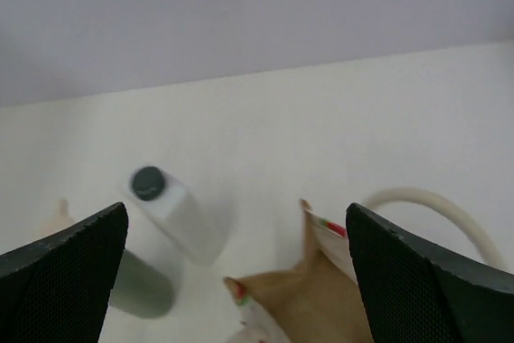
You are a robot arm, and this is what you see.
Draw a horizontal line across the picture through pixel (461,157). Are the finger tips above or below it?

below

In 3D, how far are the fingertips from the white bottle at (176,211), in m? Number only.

0.245

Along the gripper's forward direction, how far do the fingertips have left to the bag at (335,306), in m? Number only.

0.054

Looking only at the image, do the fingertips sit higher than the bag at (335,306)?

yes

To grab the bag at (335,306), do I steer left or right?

right

